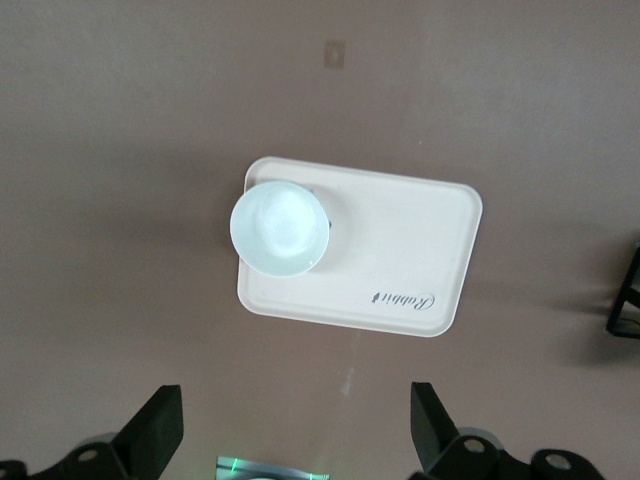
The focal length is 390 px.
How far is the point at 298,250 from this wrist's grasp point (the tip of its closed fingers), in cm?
35.2

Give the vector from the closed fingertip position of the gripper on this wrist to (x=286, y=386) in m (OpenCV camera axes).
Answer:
(-0.047, 0.159, 0.438)

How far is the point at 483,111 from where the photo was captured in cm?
47.0

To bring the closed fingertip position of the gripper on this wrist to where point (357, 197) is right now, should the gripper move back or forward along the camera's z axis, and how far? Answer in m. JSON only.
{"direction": "forward", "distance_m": 0.342}

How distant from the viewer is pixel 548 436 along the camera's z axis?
611 millimetres

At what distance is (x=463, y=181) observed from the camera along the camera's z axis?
0.496m

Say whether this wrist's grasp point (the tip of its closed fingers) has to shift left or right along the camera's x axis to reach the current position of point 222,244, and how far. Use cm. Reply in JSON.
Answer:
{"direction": "left", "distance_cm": 12.9}

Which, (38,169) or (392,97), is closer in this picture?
(392,97)

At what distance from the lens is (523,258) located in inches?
20.66

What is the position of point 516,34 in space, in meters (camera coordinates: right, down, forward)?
(0.223, -0.242, 0.443)

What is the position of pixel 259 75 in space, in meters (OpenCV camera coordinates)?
(-0.077, -0.205, 0.468)

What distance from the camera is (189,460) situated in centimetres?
65.6

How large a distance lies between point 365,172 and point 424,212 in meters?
0.094

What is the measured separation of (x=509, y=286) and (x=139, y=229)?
52.0cm

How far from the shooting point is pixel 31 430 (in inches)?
25.61

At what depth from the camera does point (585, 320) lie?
549mm

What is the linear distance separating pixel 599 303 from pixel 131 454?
61.7 centimetres

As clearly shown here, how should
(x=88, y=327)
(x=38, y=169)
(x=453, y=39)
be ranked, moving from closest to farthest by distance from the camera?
1. (x=453, y=39)
2. (x=38, y=169)
3. (x=88, y=327)

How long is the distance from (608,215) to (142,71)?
0.621m

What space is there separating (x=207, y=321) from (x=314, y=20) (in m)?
0.427

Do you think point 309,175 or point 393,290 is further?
point 393,290

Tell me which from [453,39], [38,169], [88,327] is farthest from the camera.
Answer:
[88,327]

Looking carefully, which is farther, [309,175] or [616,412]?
[616,412]

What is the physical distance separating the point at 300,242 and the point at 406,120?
20.3 centimetres

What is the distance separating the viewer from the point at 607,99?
0.460m

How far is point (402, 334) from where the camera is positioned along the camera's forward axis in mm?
565

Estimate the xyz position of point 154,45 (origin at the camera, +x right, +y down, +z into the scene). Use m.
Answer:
(-0.203, -0.239, 0.463)
